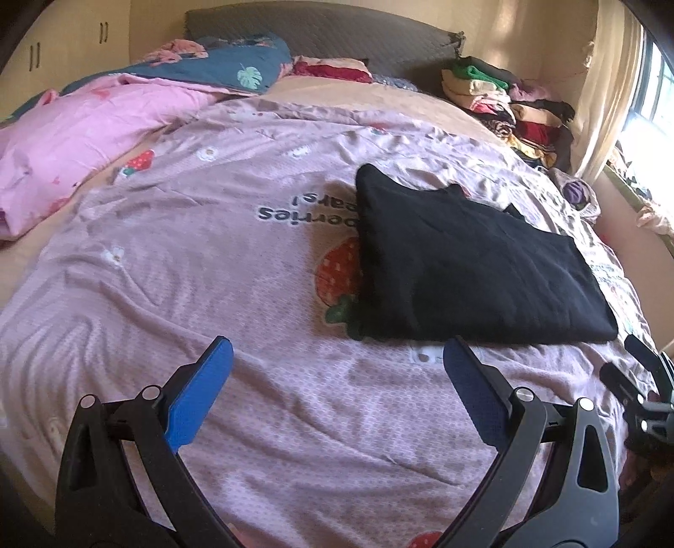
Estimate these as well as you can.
Judging from the image, how far is the spot at pixel x=216, y=159 from the spot at pixel x=373, y=413? Use mm. A rough figure will do. Don't use digits.
Answer: Three hundred eighty-four millimetres
Judging from the image, how far is the spot at pixel x=288, y=191 from the spot at pixel x=444, y=284? Use mm. A rough figure will do. Don't use digits.
Answer: Two hundred nine millimetres
Judging from the image, how far is the spot at pixel x=212, y=240 from the spot at pixel x=454, y=421? Use mm. A rough figure will do. Don't use digits.
Answer: Two hundred sixty-six millimetres
How much larger is the depth of the spot at pixel x=278, y=202 than that of the spot at pixel x=454, y=421? Use mm. A rough figure will do. Don't use digits.
Answer: One hundred thirty-seven millimetres
For this image, is the spot at pixel x=212, y=240 less than 100 millimetres away from the camera?
Answer: No
